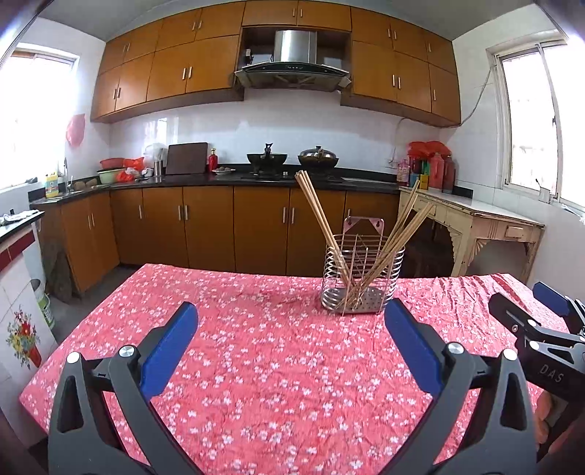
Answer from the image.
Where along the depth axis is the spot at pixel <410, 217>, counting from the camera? 136.3cm
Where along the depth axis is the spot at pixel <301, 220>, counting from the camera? 152.3cm
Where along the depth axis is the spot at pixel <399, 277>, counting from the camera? 140.7cm
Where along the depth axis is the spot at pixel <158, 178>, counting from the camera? 162.6cm
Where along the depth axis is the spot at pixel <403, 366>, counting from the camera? 26.7cm
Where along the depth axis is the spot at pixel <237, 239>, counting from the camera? 155.9cm
